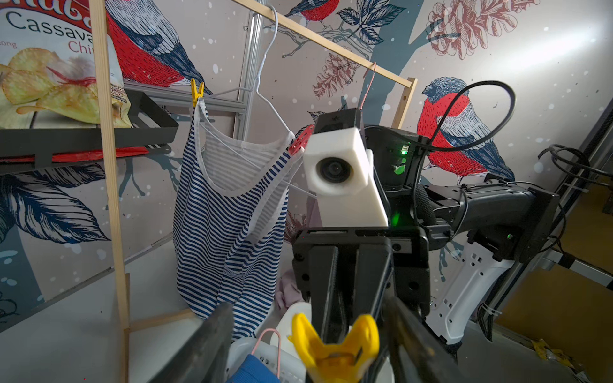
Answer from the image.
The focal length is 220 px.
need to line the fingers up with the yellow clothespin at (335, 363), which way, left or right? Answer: right
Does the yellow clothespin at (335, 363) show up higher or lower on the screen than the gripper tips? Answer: lower
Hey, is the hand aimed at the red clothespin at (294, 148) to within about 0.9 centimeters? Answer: no
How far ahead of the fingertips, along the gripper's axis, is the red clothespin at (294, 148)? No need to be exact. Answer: 27 centimeters
